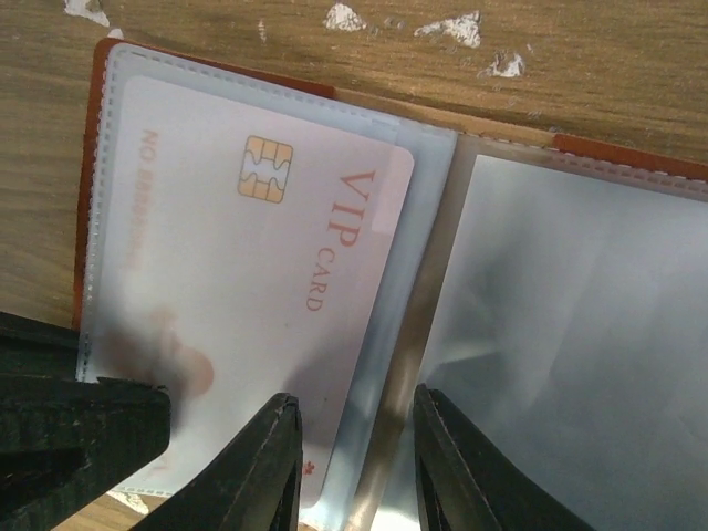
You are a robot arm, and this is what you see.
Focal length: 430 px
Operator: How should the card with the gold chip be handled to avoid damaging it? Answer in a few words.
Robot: Grip it gently by the edges without bending it.
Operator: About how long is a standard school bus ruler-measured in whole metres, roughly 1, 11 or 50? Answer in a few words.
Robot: About 11 metres
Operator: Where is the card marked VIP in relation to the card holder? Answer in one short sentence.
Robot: The card is inside the clear plastic sleeve on the left side of the holder.
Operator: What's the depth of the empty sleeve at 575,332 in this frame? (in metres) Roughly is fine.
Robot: The camera depth at the empty sleeve at 575,332 is 0.09 m.
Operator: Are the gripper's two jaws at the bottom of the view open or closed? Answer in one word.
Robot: Open
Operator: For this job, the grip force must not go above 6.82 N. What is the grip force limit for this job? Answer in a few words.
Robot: 6.82 N
